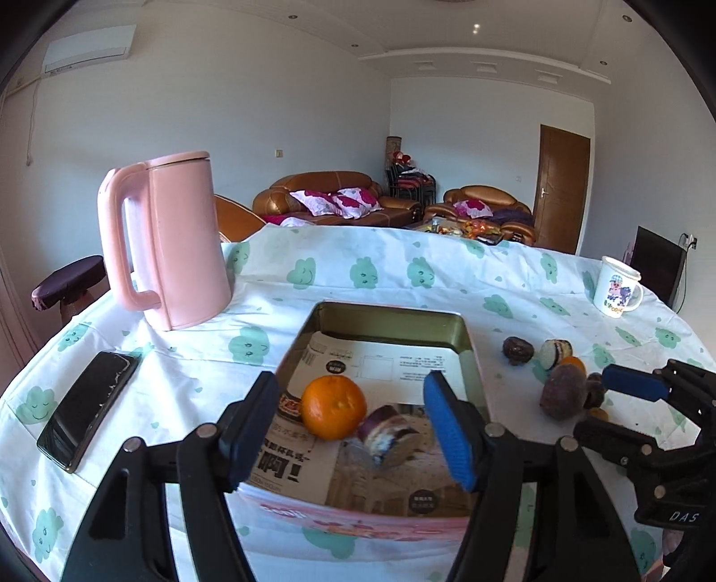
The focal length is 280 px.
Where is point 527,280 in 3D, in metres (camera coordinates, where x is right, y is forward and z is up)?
(0.331, 0.432, 0.048)

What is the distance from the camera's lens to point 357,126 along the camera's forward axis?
346.1 centimetres

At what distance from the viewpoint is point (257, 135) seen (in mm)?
2290

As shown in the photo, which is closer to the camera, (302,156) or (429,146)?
(302,156)

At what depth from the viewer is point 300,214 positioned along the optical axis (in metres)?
2.353

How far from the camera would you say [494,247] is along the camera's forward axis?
18.25 inches

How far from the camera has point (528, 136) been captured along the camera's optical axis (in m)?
2.976

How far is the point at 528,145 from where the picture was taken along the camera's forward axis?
3.043 metres

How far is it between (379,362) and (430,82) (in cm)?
515.7

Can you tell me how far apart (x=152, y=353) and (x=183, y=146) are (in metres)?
2.357

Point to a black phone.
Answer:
(90,409)

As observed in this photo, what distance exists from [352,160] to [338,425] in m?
4.112

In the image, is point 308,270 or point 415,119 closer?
point 308,270

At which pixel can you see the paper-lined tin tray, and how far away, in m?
(393,313), 0.272 m

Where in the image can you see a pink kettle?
[170, 242]

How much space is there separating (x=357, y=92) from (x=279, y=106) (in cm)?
160.4

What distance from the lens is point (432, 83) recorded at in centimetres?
336.6

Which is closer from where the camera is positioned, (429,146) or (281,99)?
(281,99)

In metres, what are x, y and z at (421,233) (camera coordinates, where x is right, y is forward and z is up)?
(0.127, 0.464, 0.129)

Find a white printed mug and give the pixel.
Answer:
[616,287]

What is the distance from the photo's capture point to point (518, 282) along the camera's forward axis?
430 mm
